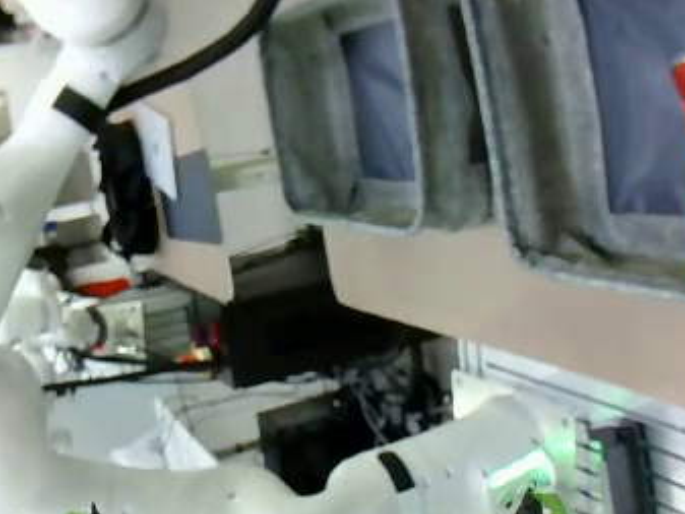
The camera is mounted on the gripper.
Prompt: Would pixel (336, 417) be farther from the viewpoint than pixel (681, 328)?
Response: Yep

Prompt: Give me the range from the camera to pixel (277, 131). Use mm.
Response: 816mm

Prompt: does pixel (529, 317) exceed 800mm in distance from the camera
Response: Nope

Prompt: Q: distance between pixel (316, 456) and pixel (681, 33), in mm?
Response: 2711mm

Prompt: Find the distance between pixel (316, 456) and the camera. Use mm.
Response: 2941mm

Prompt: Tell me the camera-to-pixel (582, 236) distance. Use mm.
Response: 520mm

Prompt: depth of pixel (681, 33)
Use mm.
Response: 419mm

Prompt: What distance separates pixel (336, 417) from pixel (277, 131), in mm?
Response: 2286mm

